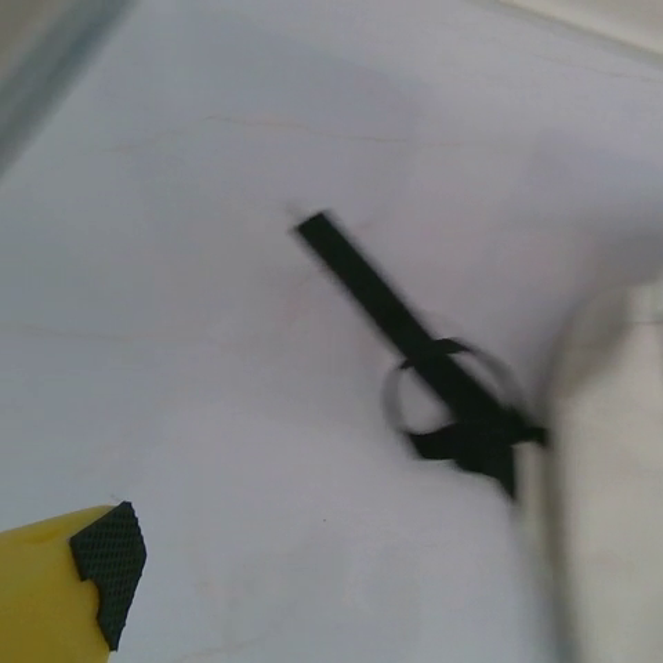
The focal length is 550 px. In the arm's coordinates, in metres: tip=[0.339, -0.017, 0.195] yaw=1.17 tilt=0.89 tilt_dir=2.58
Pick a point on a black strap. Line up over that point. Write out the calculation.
Black strap: pixel (395, 315)
Where the gripper would land: (338, 563)
Gap right in the picture ≈ 0.027 m
Gap up in the picture ≈ 0.129 m
Picture right, in the arm's axes = (cos(yaw), sin(yaw)) = (cos(1.17), sin(1.17)) = (0.390, 0.921)
Picture up, in the arm's axes = (-sin(yaw), cos(yaw)) = (-0.921, 0.390)
Move = gap right × picture right + gap up × picture up = 0.027 × (0.390, 0.921) + 0.129 × (-0.921, 0.390) = (-0.108, 0.075) m
Target = tip + move = (0.339, -0.017) + (-0.108, 0.075) = (0.231, 0.058) m
Length of the move = √((-0.108)² + 0.075²) = 0.131 m
Lined up to begin with (within 0.02 m)? 0.131 ≥ 0.02, so no
